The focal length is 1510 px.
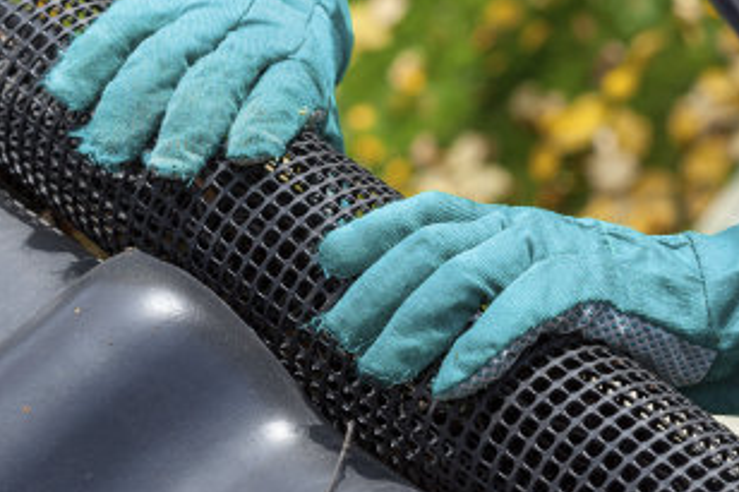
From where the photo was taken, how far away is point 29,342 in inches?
53.6

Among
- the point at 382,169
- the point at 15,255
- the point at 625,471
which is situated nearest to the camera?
the point at 625,471

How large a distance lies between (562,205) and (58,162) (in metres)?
2.35

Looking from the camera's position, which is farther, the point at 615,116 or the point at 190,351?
the point at 615,116

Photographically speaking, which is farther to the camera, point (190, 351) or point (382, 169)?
point (382, 169)

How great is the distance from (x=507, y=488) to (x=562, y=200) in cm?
253

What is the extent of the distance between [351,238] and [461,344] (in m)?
0.15

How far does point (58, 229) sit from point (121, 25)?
237 mm

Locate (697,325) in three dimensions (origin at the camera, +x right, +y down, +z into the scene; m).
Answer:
(0.32, 0.08, 1.49)

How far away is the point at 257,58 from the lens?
1.60 m

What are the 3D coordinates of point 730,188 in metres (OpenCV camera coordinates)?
(0.90, -0.14, 3.78)

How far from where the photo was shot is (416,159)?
12.4ft

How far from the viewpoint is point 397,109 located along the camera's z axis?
12.6 ft

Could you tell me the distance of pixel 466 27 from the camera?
3909mm

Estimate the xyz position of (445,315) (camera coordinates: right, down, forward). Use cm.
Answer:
(7, 6, 138)

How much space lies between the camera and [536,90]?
3.87m

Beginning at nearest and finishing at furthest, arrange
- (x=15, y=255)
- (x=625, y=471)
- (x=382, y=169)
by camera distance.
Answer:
(x=625, y=471) → (x=15, y=255) → (x=382, y=169)

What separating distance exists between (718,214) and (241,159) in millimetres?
2447

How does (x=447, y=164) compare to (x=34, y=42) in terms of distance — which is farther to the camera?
(x=447, y=164)

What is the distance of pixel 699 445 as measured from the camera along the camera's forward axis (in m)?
1.27

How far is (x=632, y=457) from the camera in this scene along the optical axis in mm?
1258

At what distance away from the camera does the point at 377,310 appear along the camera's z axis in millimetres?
1378

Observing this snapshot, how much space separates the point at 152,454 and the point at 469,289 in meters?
0.32
